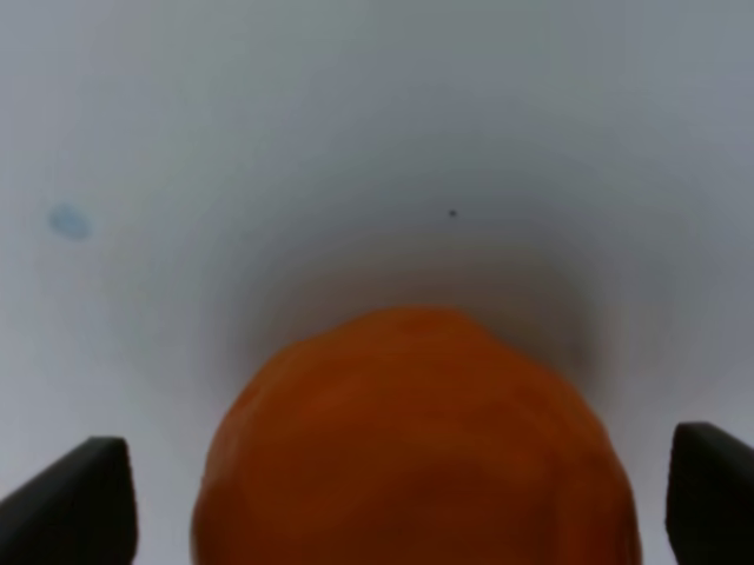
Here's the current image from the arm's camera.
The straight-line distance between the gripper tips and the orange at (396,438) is 24 millimetres.
